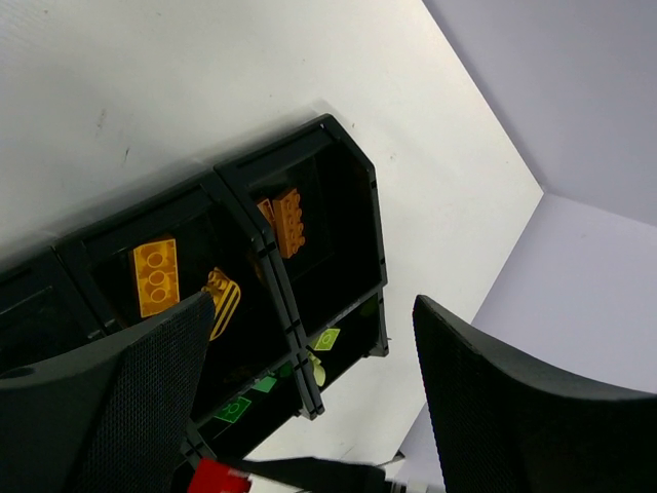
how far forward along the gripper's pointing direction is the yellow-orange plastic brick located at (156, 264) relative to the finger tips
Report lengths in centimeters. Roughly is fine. 11
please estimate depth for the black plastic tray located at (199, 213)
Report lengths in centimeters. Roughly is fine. 30
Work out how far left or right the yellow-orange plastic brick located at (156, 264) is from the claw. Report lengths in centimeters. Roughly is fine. left 13
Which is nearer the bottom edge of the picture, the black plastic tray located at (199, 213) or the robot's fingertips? the robot's fingertips
